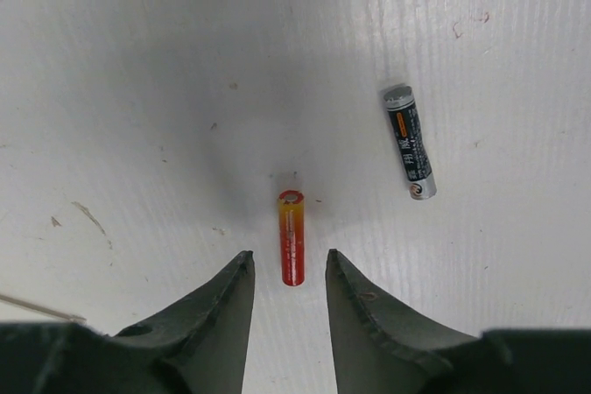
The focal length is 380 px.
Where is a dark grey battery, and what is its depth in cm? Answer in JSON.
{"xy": [398, 96], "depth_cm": 12.6}
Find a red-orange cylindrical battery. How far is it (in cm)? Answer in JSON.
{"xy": [290, 197], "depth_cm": 15.2}
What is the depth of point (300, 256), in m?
0.16
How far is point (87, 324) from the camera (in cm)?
20.0
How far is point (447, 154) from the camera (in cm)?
14.5
